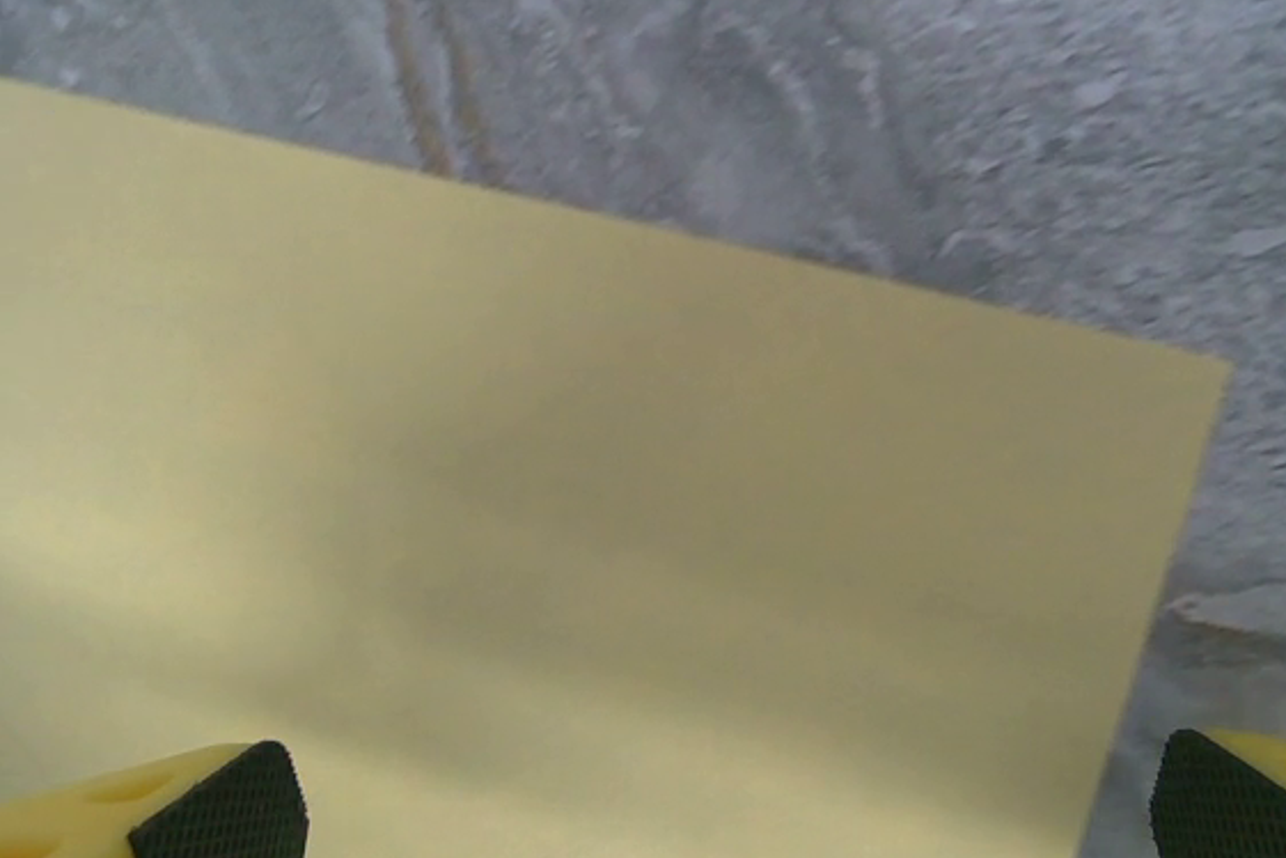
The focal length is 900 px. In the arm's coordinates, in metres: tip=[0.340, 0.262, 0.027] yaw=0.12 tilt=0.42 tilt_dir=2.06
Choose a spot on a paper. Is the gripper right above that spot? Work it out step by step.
Paper: at (581, 625)
Going straight down, the gripper lands at: (744, 734)
Gap right in the image: about -0.020 m
Gap up in the image: about 0.013 m
Image right, in the arm's axes = (cos(yaw), sin(yaw)) = (cos(0.12), sin(0.12)) = (0.993, 0.120)
Image up, in the arm's axes = (-sin(yaw), cos(yaw)) = (-0.120, 0.993)
Move = gap right * image right + gap up * image up = -0.020 * (0.993, 0.120) + 0.013 * (-0.120, 0.993) = (-0.021, 0.011) m
Goal = tip + move = (0.340, 0.262) + (-0.021, 0.011) = (0.319, 0.273) m
Length of the move = sqrt((-0.021)^2 + 0.011^2) = 0.024 m
Lined up (within 0.02 m)? 0.024 >= 0.02, so no
